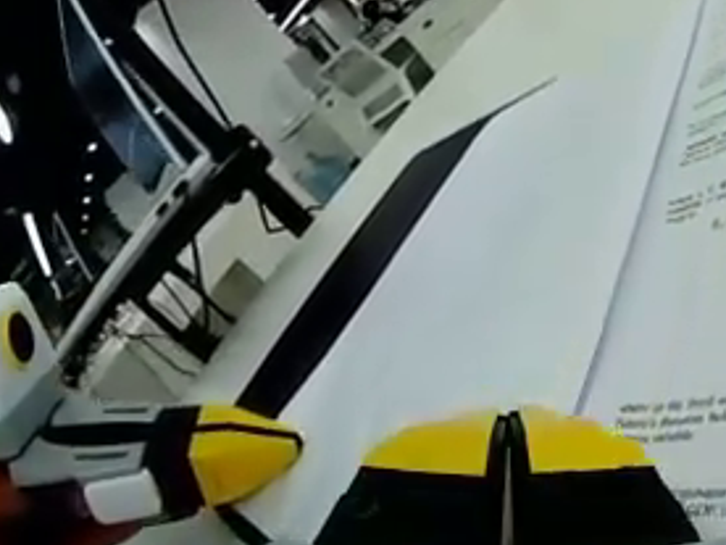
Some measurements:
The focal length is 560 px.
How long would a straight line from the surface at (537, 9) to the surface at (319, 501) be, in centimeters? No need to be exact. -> Roughly 59 cm.
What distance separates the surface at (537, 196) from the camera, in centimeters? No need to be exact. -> Roughly 22 cm.
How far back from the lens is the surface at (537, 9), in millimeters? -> Roughly 577 mm.
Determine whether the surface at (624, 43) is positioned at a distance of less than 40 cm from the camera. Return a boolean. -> True
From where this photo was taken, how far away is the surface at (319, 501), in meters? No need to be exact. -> Roughly 0.19 m.
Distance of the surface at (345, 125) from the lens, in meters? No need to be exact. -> Roughly 3.55 m.
